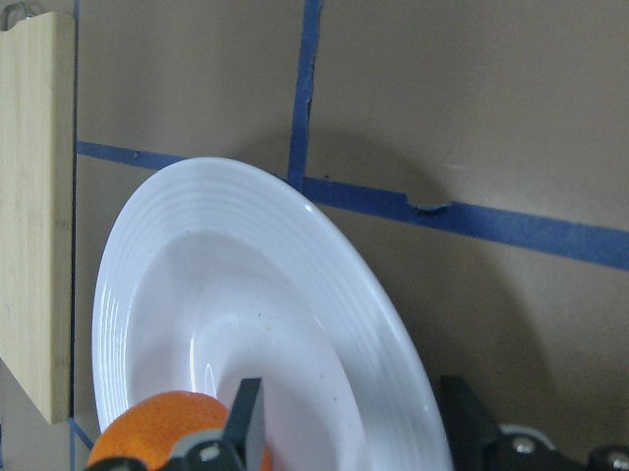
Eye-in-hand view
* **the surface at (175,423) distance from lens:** 17.9 centimetres
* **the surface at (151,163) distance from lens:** 26.7 centimetres
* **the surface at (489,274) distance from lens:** 13.9 centimetres
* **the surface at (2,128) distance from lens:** 42.0 centimetres
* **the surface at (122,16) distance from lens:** 28.0 centimetres
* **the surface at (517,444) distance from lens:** 10.7 centimetres
